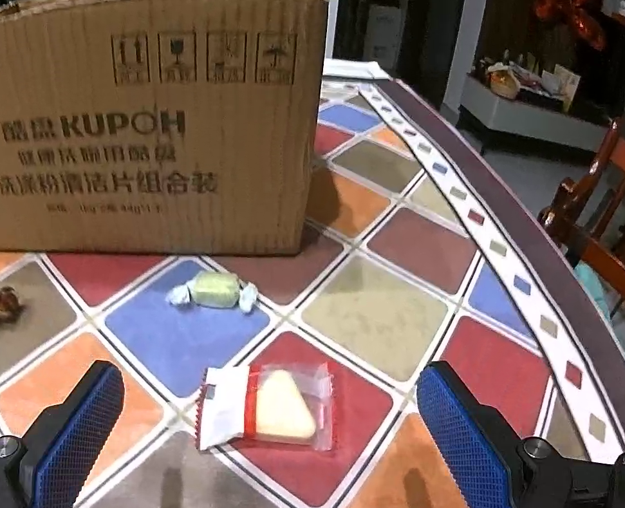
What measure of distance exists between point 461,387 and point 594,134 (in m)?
2.85

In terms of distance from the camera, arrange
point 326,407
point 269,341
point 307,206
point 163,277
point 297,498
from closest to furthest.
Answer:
point 297,498
point 326,407
point 269,341
point 163,277
point 307,206

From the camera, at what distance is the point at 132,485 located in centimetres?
12.7

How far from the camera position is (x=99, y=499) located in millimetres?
118

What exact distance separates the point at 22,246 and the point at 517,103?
7.527 feet

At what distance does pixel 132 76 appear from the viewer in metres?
0.15

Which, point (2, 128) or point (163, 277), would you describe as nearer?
point (2, 128)

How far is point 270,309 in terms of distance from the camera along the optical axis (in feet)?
0.68

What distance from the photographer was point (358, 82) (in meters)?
0.53

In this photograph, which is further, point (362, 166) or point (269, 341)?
point (362, 166)

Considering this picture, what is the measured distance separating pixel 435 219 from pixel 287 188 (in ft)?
0.45

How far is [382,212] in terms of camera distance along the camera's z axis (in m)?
0.29

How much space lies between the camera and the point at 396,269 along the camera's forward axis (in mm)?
242

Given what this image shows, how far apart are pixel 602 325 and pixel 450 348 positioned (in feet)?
0.44

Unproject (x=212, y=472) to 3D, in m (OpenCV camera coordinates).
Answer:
(-0.038, 0.088, 0.138)

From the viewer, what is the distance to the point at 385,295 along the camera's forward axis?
0.22 metres

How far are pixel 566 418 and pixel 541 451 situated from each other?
0.465 feet

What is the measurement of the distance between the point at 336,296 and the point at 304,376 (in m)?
0.06

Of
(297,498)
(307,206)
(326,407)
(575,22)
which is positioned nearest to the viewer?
(297,498)

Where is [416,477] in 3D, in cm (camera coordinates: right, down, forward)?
(4.6, 9.4, 14.6)

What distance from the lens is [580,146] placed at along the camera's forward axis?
7.019 feet

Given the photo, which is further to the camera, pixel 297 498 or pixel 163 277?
pixel 163 277

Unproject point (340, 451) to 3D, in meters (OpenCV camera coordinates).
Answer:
(0.014, 0.083, 0.153)
